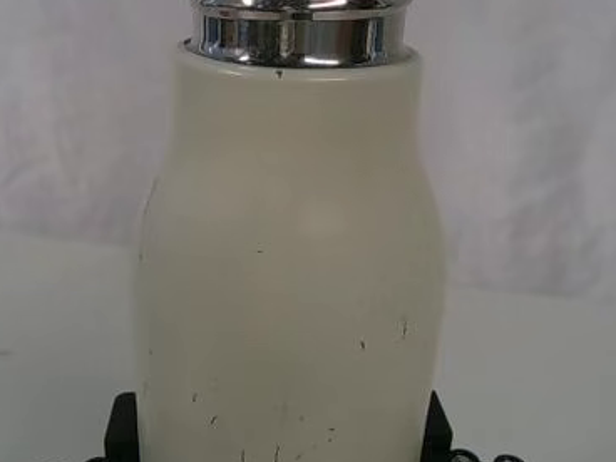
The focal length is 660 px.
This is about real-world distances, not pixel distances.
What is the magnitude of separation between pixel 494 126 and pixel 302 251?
0.42 metres

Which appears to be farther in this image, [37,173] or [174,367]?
[37,173]

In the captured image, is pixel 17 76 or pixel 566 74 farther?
pixel 17 76

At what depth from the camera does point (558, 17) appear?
1.552ft

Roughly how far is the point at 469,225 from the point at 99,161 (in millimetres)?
316

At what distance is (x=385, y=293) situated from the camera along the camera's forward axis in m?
0.13

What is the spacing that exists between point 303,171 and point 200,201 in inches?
0.81

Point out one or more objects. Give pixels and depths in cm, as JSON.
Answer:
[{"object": "thermos", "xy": [287, 322], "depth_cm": 12.1}]

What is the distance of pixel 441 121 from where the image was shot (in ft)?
1.67

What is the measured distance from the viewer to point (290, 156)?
115 millimetres

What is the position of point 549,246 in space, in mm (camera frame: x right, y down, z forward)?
(189, 12, 538)

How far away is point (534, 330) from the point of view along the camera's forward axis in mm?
439

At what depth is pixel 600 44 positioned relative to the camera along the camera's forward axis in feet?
1.57

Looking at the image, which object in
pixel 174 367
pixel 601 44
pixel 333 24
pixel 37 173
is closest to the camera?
pixel 333 24

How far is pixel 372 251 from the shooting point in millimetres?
122

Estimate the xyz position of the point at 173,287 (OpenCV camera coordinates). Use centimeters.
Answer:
(-2.6, 1.1, 12.7)

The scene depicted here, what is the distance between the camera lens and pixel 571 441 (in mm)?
339

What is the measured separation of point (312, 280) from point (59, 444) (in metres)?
0.25
